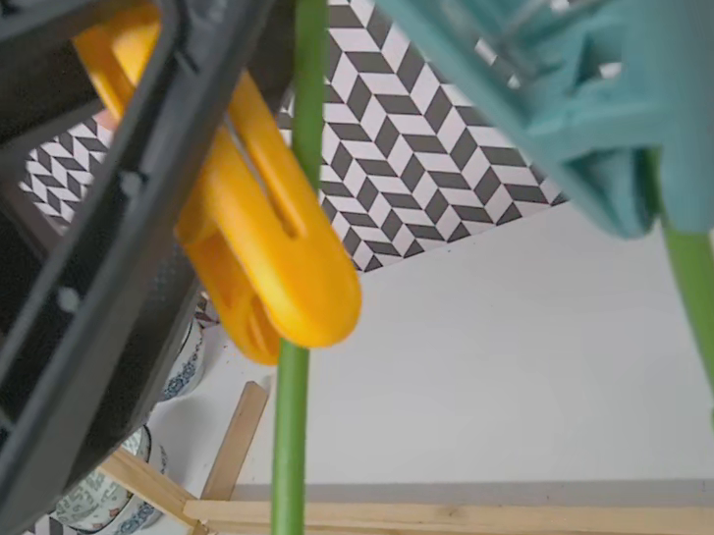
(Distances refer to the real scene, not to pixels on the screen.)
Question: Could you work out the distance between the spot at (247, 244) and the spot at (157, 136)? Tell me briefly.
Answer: Just about 0.6 inches.

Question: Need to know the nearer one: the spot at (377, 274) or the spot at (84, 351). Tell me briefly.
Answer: That would be the spot at (84, 351).

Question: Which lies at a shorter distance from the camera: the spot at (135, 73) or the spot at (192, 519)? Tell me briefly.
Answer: The spot at (135, 73) is in front.

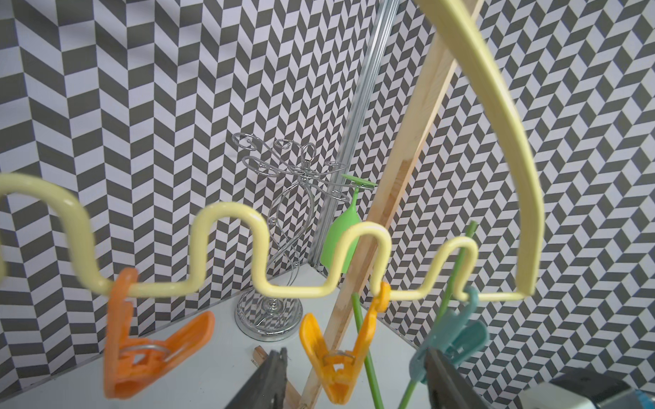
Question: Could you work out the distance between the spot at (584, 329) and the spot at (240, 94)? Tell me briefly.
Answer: Just about 29.6 inches.

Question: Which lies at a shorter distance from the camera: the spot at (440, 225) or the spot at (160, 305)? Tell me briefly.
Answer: The spot at (160, 305) is in front.

